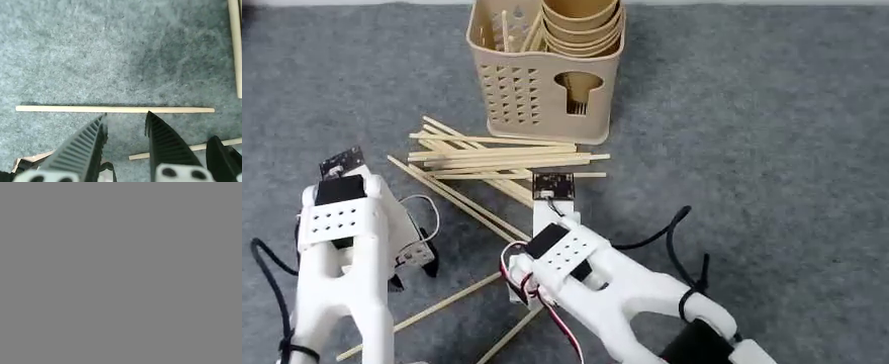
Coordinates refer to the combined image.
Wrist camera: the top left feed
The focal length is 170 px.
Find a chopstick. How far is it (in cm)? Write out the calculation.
Pixel: (113, 109)
Opposite edges: (15, 108), (214, 110)
Apparent size = sqrt((214 - 15)^2 + (110 - 108)^2) = 199 px
Physical size: about 20.0 cm
Depth = focal length * physical size / apparent size = 170 * 20.0 / 199 = 17.1 cm
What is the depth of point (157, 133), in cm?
10.5
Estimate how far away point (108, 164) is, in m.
0.216
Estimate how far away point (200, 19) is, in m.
0.130
